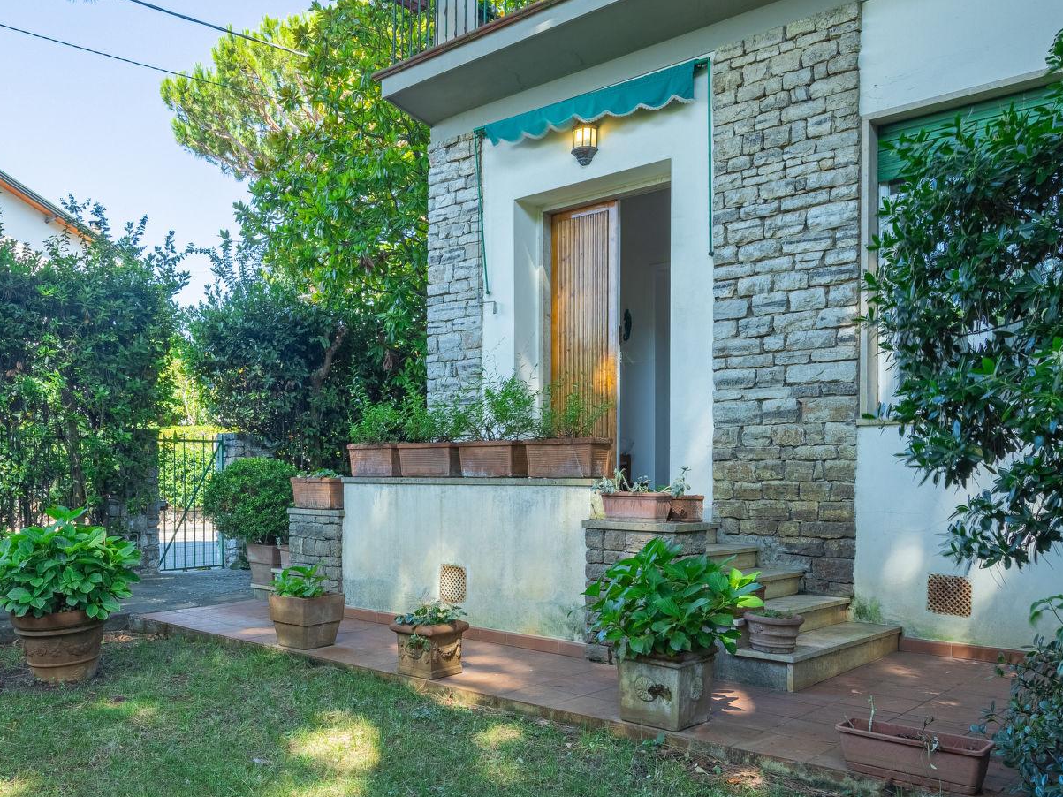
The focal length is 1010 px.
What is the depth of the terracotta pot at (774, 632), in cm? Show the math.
Opposite edges: (744, 619), (804, 619)
True size ≈ 27.8 cm
Size in the image = 804 - 744 = 60 px
Depth = focal length × true size / size in the image = 1010 × 27.8 / 60 = 468.0 cm
